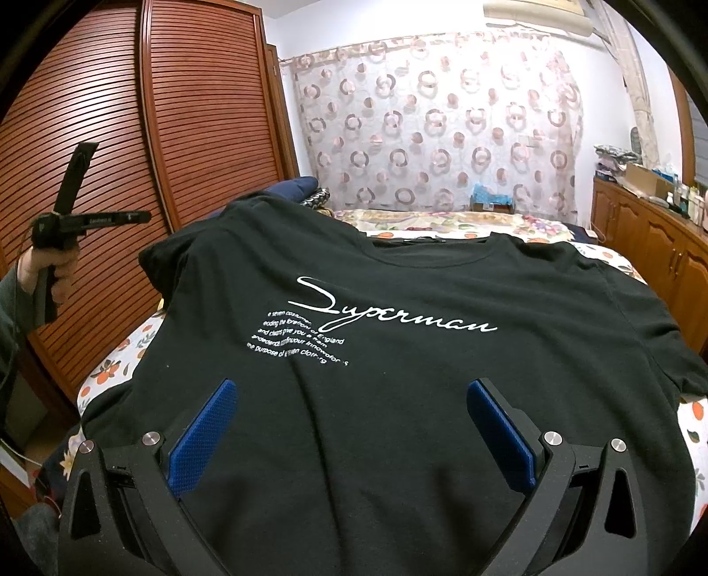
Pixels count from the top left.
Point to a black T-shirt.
(398, 377)

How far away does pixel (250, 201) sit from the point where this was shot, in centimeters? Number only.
40.9

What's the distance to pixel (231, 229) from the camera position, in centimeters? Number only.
36.5

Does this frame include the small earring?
no

